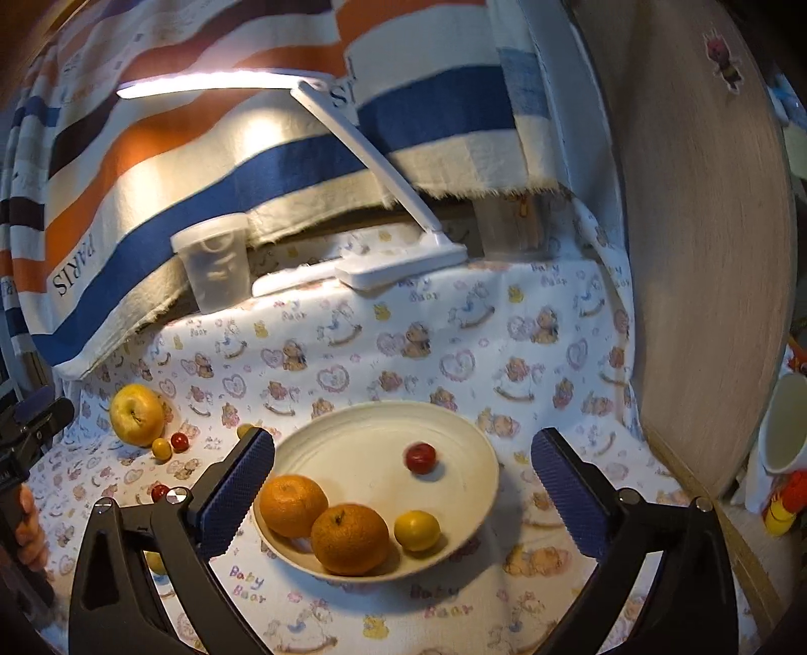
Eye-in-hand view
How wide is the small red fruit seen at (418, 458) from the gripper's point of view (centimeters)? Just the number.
2.6

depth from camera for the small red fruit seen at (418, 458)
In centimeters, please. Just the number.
23.6

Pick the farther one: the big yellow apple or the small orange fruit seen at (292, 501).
big yellow apple

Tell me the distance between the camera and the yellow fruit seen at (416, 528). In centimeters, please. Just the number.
16.8

